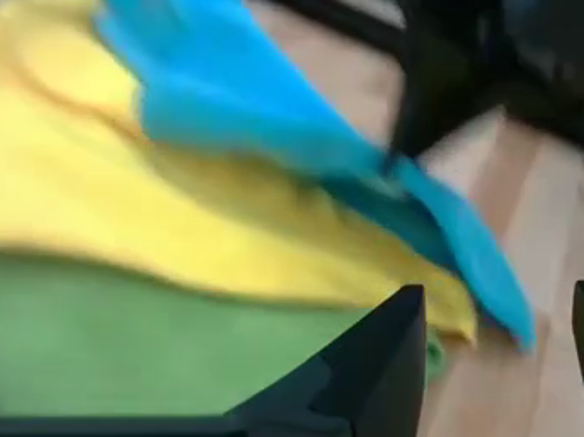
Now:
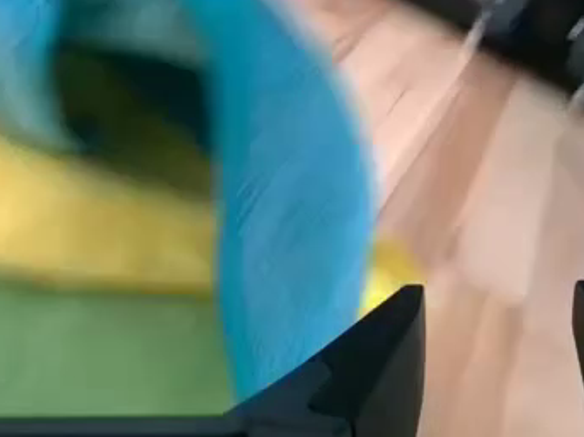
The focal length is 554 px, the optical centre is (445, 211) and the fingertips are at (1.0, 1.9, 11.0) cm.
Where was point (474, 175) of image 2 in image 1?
[509, 220]
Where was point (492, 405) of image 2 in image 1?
[527, 401]
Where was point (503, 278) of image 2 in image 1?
[533, 298]
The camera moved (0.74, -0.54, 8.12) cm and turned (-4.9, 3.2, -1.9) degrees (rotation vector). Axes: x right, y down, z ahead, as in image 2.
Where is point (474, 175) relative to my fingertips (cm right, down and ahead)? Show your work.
Same point in image 1: (509, 220)
Lens distortion: small
With the camera's turn undone = (509, 220) rotated by (4.9, -3.2, 1.9) degrees = (478, 174)
Parallax in x = 478 - 474 = 4 px, too small to triangulate
Depth by eye: about 32.2 cm
Right of the camera = (x - centre x) * depth / focal length = (474 - 445) * 32.2 / 554 = 1.7 cm
Down from the camera = (y - centre y) * depth / focal length = (175 - 211) * 32.2 / 554 = -2.1 cm
From the fingertips = (right, down, depth) - fingertips = (1.7, -2.1, 32.2) - (1.0, 1.9, 11.0) = (0.7, -4.0, 21.2) cm
Is that point where the fingertips would close? no
